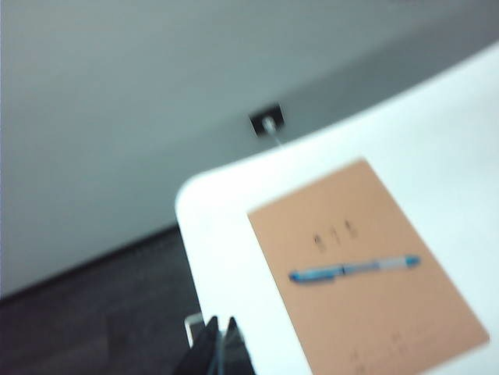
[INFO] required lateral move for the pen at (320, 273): Right.
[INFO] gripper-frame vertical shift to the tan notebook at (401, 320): 232 mm down.
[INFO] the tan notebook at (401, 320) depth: 384 mm.
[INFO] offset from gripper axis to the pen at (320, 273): 84 mm right and 219 mm down.
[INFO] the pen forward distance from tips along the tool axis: 261 mm.
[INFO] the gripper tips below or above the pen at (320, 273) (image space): Below.
